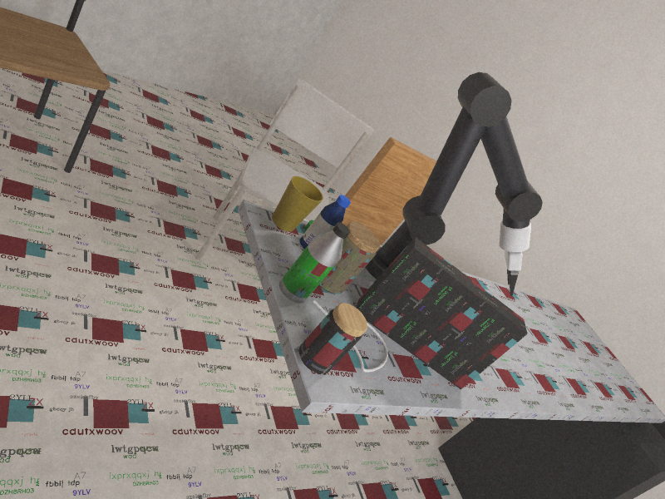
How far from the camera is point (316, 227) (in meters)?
1.131

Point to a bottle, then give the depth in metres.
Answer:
(313, 264), 0.935 metres

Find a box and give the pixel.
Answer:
[440,314]

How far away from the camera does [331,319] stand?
0.827 meters

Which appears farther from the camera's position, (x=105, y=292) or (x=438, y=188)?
(x=105, y=292)

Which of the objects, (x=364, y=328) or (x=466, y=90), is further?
(x=466, y=90)

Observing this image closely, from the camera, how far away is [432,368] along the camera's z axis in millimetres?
1104

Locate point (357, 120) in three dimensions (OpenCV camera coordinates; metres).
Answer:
(0.118, -0.601, 2.324)

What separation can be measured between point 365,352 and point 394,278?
0.531 ft

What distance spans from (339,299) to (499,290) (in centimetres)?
87.7

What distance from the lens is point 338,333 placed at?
81.5 centimetres

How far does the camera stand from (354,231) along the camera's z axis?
1030mm

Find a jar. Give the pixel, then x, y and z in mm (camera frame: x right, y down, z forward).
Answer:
(352,258), at (40, 18, 1028)

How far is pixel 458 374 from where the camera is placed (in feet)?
3.600

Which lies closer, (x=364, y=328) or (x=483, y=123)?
(x=364, y=328)

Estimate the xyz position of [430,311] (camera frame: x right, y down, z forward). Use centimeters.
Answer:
(20.4, 13.0, 104.6)

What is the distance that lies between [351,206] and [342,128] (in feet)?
1.205

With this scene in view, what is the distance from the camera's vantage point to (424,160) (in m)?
2.323

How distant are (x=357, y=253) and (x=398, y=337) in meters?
0.216

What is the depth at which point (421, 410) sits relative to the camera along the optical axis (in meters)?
0.985
